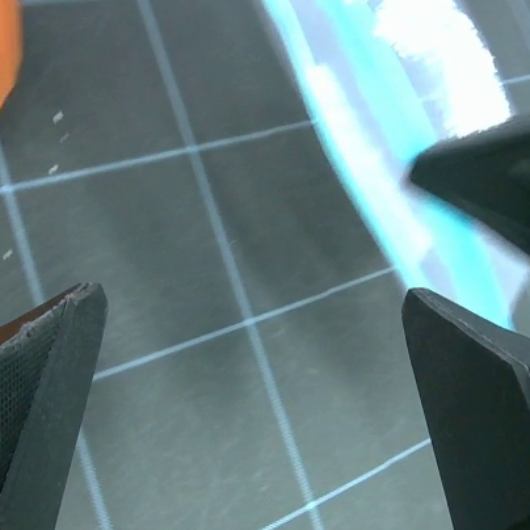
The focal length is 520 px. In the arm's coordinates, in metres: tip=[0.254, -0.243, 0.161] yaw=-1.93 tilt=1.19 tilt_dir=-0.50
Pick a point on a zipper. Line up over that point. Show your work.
Zipper: pixel (369, 171)
Spot straight below the gripper: (168, 341)
Offset right in the picture ≈ 0.048 m
Offset up in the picture ≈ 0.052 m
Picture right, in the arm's axes = (cos(yaw), sin(yaw)) = (cos(-1.93), sin(-1.93)) = (-0.352, -0.936)
Picture up, in the arm's axes = (-sin(yaw), cos(yaw)) = (0.936, -0.352)
Move = offset right × picture right + offset up × picture up = 0.048 × (-0.352, -0.936) + 0.052 × (0.936, -0.352) = (0.032, -0.063) m
New position = tip + move = (0.254, -0.243) + (0.032, -0.063) = (0.286, -0.306) m
Distance to move = √(0.032² + (-0.063)²) = 0.071 m
Lined up before the move (within 0.02 m)? 0.071 ≥ 0.02, so no
